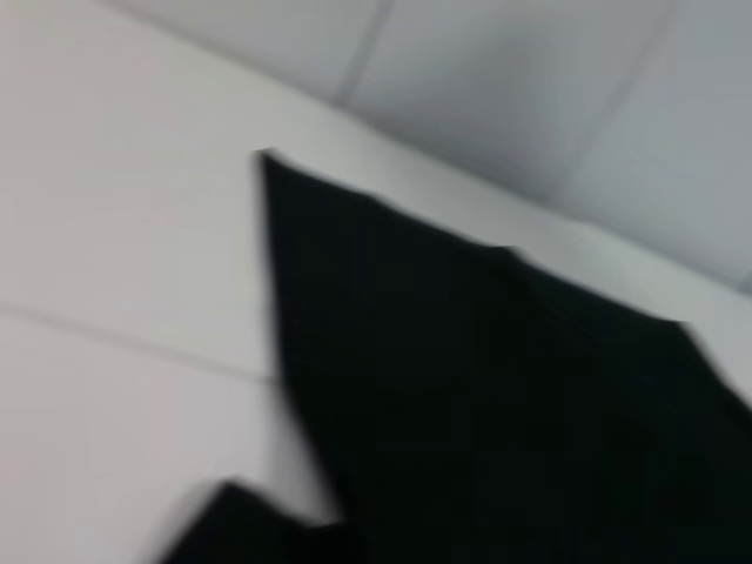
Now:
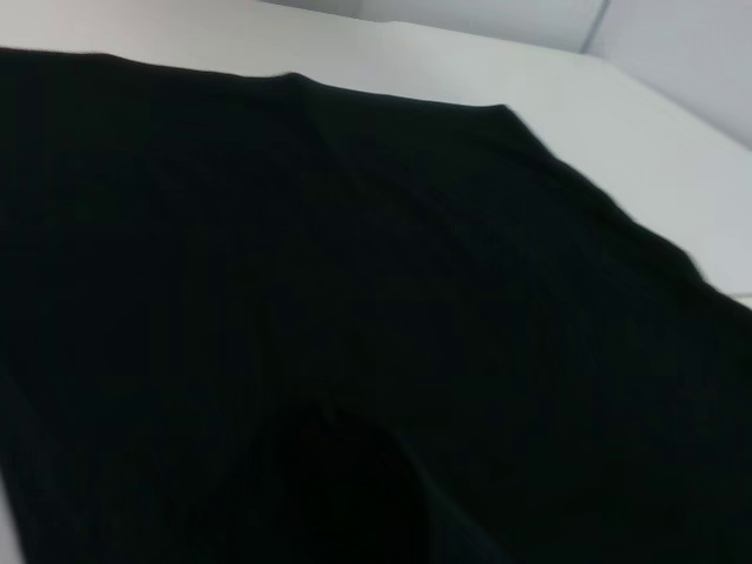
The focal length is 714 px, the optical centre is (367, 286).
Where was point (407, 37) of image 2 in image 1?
[596, 240]
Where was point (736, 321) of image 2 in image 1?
out of view
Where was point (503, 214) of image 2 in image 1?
[680, 421]
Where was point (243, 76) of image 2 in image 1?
[469, 242]
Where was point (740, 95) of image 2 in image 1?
out of view
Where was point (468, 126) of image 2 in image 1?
[650, 333]
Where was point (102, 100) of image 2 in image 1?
[376, 235]
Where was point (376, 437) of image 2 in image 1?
out of view
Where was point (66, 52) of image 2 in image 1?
[348, 189]
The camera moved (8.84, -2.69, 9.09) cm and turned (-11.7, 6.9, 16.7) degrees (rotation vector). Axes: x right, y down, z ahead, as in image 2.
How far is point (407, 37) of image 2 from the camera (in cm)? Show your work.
Same point in image 1: (596, 240)
Lens distortion: small
Without the rotation = (596, 240) rotated by (11.7, -6.9, -16.7) degrees = (469, 42)
Disparity in x = 469 - 407 = 62 px
Pixels from centre = 469 - 367 = 102 px
Depth = (focal length * move right - pixels from centre * move ahead) / disparity = (714 * 8.84 - 102 * 9.09) / 62 = (6311.76 - 927.18) / 62 = 5384.58 / 62 = 86.8 cm
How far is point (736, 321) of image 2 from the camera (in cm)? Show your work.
Same point in image 1: out of view, so can't triangulate
Estimated depth: about 49.9 cm
